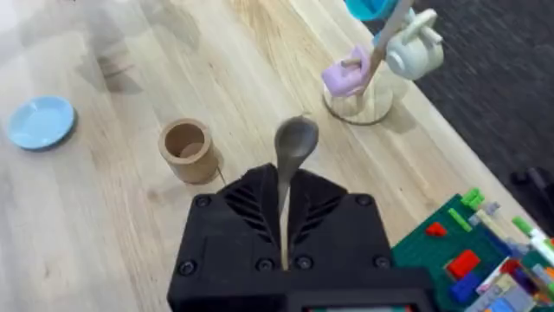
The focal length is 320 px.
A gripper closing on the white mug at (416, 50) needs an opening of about 0.056 m.
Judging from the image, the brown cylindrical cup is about 0.080 m long.
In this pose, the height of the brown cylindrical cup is 0.057 m.
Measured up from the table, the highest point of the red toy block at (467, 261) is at 0.026 m.
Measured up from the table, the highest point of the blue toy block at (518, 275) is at 0.081 m.
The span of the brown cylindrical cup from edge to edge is 0.052 m.
